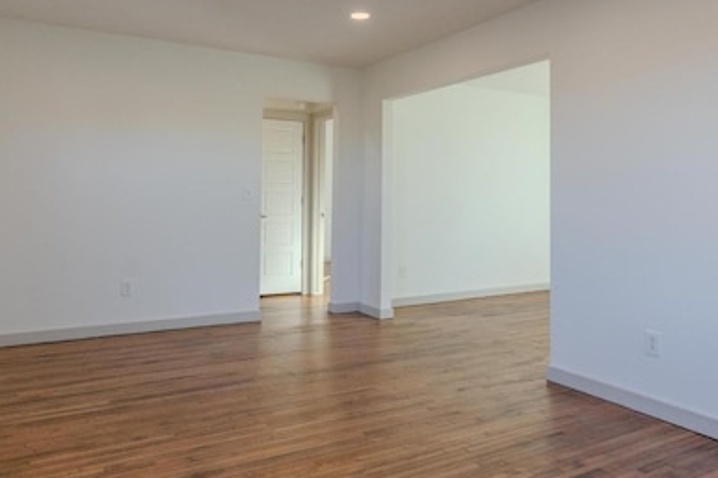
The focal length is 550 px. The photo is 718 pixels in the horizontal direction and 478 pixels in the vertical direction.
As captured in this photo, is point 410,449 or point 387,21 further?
point 387,21

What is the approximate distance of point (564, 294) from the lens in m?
3.66

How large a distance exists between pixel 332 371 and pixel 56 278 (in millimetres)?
2329

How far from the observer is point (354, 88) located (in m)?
5.64

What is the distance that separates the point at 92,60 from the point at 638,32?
12.9ft

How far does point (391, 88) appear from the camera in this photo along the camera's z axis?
205 inches

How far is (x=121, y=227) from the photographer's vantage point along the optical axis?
451cm

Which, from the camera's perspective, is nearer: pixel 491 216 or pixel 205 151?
pixel 205 151

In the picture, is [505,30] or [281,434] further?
[505,30]

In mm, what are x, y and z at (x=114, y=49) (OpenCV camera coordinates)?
(-2048, -1585, 4363)

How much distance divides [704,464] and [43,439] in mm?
3000

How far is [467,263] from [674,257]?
3679 millimetres

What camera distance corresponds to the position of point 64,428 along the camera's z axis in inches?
108

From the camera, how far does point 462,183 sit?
260 inches

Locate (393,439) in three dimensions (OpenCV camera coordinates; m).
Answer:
(0.15, 0.94, 2.77)

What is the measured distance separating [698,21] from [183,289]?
4.14 meters

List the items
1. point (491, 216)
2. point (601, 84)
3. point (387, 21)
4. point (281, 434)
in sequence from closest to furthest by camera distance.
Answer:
point (281, 434)
point (601, 84)
point (387, 21)
point (491, 216)

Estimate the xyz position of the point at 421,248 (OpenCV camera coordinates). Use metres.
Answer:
(0.68, 0.08, 6.32)

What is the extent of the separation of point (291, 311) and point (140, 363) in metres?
2.04

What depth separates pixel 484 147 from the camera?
6.72 meters

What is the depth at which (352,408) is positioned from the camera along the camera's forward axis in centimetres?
316

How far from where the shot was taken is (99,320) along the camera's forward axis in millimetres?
4487

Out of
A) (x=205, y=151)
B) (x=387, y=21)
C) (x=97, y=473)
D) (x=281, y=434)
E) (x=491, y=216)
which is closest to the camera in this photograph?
(x=97, y=473)
